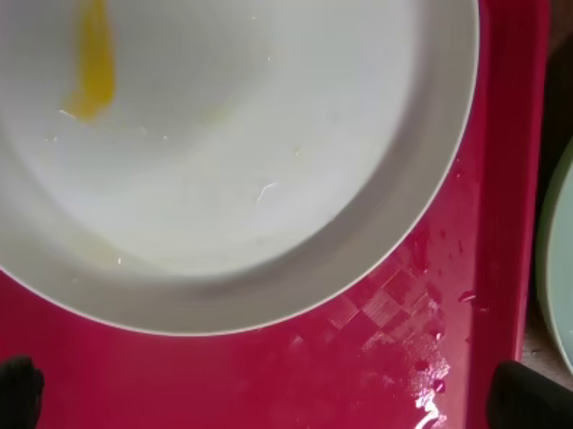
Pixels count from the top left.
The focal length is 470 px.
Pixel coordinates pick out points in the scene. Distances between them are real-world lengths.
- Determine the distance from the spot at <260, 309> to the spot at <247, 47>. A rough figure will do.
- 10 centimeters
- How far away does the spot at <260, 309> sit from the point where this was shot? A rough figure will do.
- 18 centimeters
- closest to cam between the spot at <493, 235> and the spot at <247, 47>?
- the spot at <247, 47>
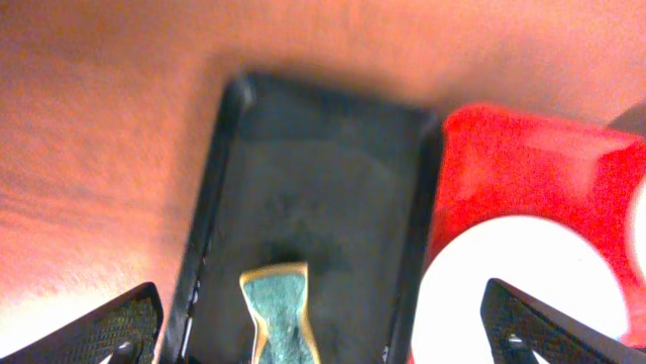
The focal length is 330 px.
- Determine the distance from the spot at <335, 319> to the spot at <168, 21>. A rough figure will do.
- 32 centimeters
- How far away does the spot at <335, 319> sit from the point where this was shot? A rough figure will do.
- 29 centimeters
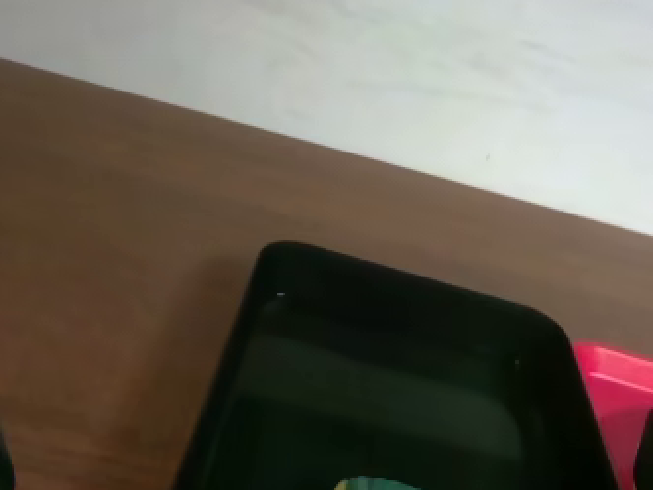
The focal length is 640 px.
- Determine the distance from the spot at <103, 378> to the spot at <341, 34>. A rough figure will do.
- 37 centimeters
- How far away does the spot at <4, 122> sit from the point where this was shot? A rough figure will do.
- 50 centimeters
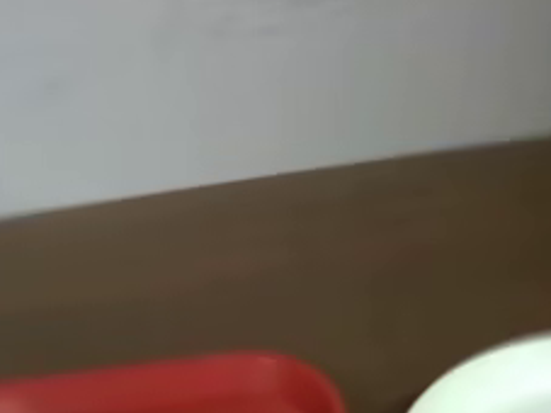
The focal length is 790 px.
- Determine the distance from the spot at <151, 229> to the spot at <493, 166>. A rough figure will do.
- 26 centimeters
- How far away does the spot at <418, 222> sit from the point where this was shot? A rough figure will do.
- 55 centimeters
